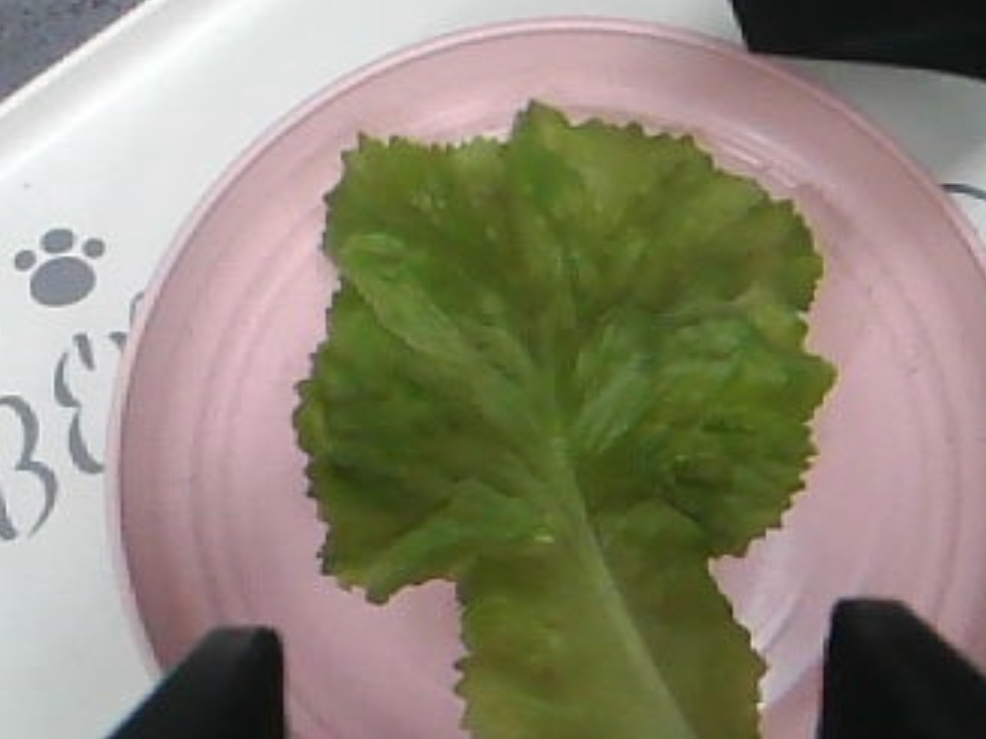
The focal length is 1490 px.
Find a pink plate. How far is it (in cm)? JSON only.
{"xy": [924, 505], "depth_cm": 33.6}
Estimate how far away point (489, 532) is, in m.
0.314
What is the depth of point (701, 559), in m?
0.323
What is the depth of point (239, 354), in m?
0.347
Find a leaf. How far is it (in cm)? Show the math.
Pixel: (562, 393)
Edges: (309, 465), (779, 516)
Size in the image = √((779 - 309)² + (516 - 465)²) = 473 px
True size ≈ 10.5 cm
Distance = focal length · true size / size in the image = 1490 · 10.5 / 473 = 33.1 cm
